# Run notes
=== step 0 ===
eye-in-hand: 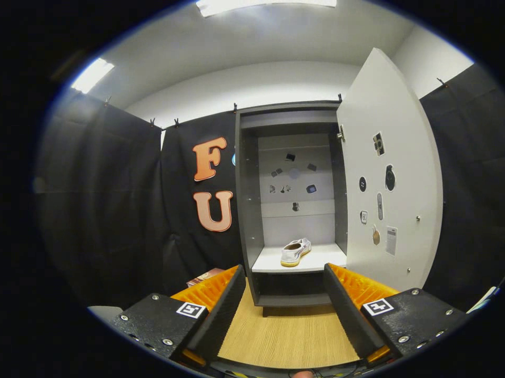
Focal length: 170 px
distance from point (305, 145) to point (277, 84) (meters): 0.78
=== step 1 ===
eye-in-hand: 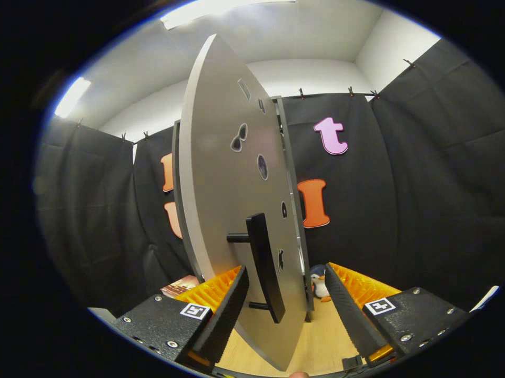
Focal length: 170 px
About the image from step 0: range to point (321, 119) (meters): 0.51
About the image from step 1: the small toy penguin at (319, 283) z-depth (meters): 0.63
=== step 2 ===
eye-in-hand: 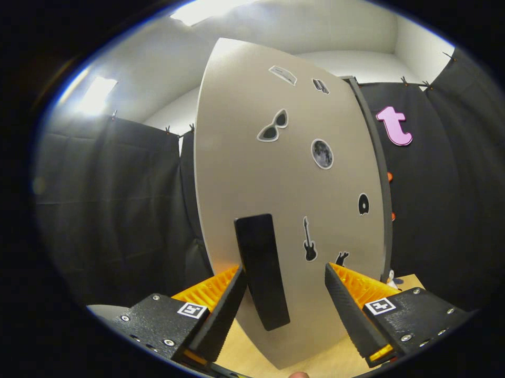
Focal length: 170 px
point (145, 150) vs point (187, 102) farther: point (187, 102)
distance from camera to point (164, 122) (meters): 1.71
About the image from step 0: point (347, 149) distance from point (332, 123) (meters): 0.16
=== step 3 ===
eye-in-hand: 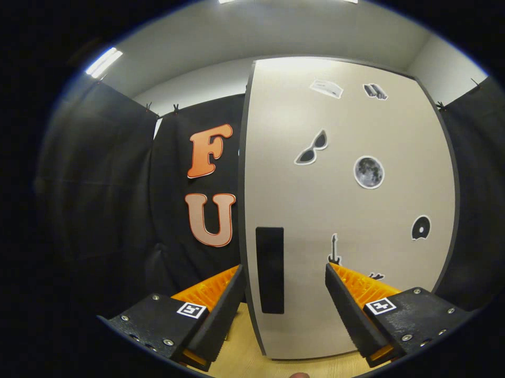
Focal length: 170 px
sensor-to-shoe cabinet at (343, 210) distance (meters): 0.18
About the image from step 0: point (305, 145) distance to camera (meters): 0.78
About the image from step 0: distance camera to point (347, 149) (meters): 0.43
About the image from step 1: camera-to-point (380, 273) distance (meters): 0.73
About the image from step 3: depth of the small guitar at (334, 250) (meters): 0.17
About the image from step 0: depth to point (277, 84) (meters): 1.10
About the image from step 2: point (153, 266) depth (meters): 0.82
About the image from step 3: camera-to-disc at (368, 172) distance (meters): 0.17
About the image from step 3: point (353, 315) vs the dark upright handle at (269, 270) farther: dark upright handle at (269, 270)
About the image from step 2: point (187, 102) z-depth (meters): 1.45
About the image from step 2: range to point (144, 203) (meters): 0.90
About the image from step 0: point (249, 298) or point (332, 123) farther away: point (249, 298)
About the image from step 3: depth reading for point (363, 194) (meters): 0.17
